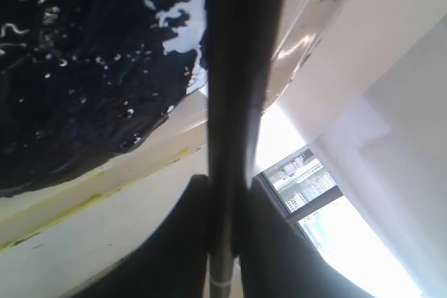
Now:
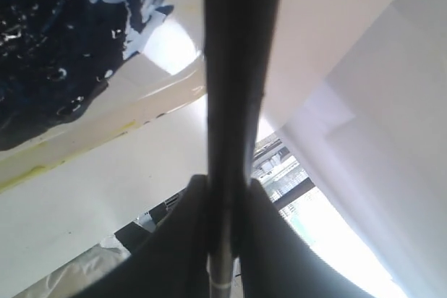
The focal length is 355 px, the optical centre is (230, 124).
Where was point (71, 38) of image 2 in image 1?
[144, 81]
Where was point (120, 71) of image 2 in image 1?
[180, 105]
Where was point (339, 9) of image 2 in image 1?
[389, 28]
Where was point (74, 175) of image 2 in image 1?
[123, 197]
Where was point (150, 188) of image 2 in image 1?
hidden
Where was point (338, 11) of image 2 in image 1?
[388, 30]
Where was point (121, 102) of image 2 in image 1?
[175, 131]
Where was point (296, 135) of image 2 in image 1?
[329, 147]
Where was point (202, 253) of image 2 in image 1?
on the gripper
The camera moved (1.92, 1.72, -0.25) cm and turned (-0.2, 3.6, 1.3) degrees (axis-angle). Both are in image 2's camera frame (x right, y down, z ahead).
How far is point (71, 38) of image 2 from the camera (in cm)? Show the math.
Match in image 1: (144, 81)
Lens distortion: small
Without the rotation = (144, 81) rotated by (0.2, -3.6, -1.3) degrees = (119, 81)
Disparity in x = 119 - 71 = 48 px
Pixels from centre = 119 - 230 = -111 px
Depth = (focal length × move right - pixels from centre × move ahead) / disparity = (355 × 1.92 - (-111) × (-0.25)) / 48 = (681.6 - 27.75) / 48 = 653.85 / 48 = 13.6 cm
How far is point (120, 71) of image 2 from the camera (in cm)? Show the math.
Match in image 1: (180, 105)
Lens distortion: small
Without the rotation = (180, 105) rotated by (0.2, -3.6, -1.3) degrees = (157, 105)
Disparity in x = 157 - 120 = 37 px
Pixels from centre = 157 - 230 = -73 px
Depth = (focal length × move right - pixels from centre × move ahead) / disparity = (355 × 1.92 - (-73) × (-0.25)) / 37 = (681.6 - 18.25) / 37 = 663.35 / 37 = 17.9 cm
